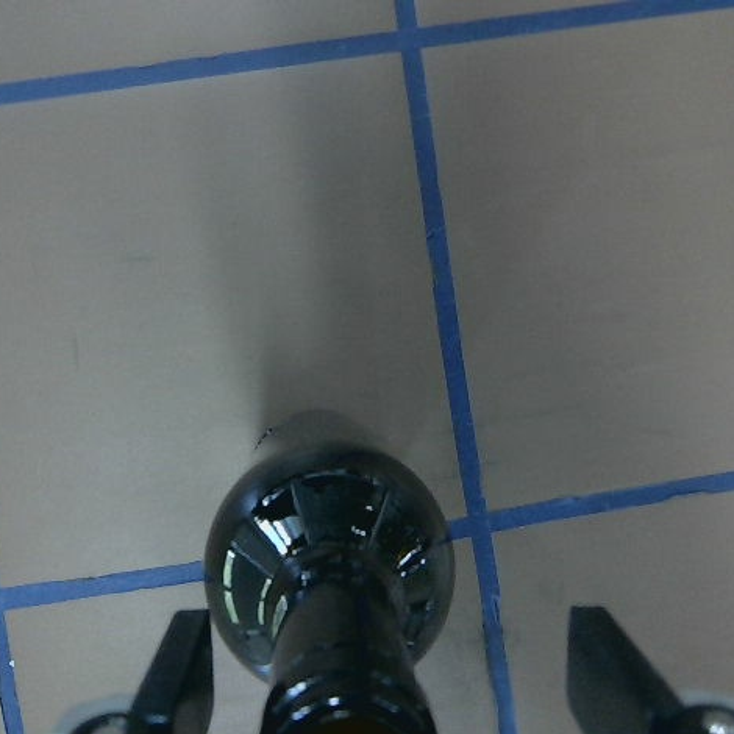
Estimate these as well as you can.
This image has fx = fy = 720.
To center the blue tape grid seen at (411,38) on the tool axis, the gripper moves 2.7 cm right and 20.1 cm up.
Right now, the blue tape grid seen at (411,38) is 29.3 cm from the gripper tips.
